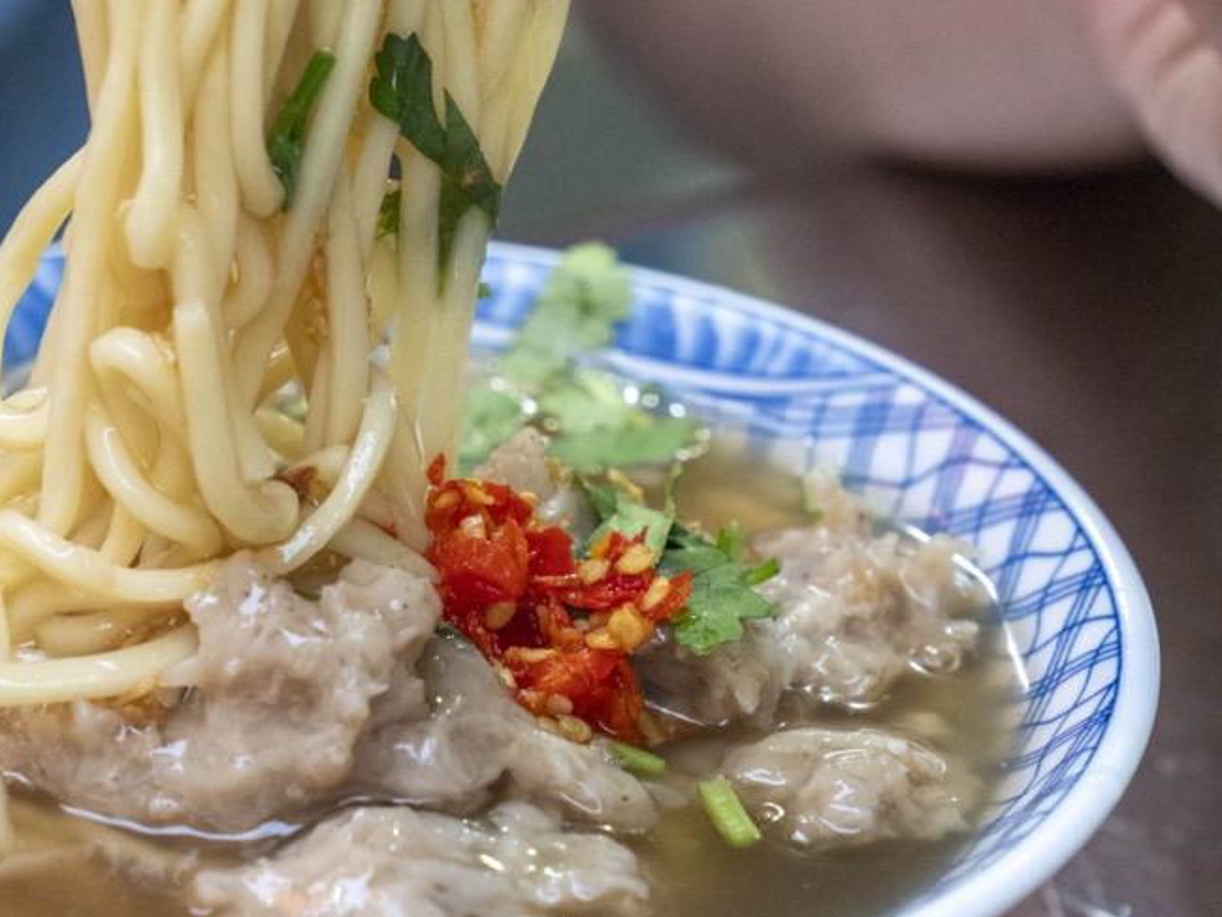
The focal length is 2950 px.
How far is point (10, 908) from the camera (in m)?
0.259
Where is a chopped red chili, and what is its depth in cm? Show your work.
Location: (550, 601)
Edge pixels: (430, 477), (648, 729)
Apparent size = √((648 - 430)² + (729 - 477)²) = 333 px
Actual size ≈ 3.3 cm
Distance from the camera = focal length × actual size / apparent size = 2950 × 3.3 / 333 = 29.2 cm
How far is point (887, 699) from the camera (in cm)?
29.7
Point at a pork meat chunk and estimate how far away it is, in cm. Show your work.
Location: (240, 707)
Edge pixels: (44, 789), (435, 620)
Apparent size = √((435 - 44)² + (789 - 620)²) = 426 px
Actual size ≈ 3.9 cm
Distance from the camera = focal length × actual size / apparent size = 2950 × 3.9 / 426 = 27.0 cm
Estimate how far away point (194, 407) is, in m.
0.278
